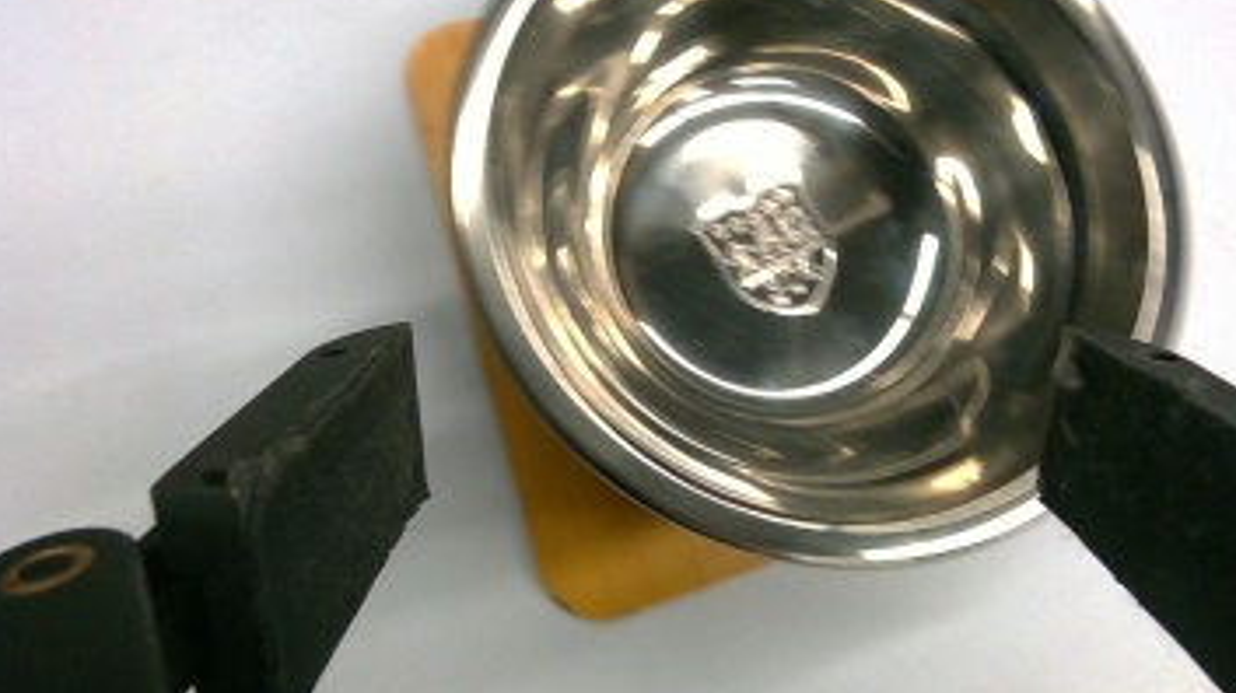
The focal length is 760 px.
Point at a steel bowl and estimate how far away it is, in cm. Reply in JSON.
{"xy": [817, 166], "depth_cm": 18.7}
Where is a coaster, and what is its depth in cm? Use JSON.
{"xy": [621, 561], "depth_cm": 16.1}
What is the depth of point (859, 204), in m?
0.18
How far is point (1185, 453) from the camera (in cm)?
7.6
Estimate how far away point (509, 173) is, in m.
0.14
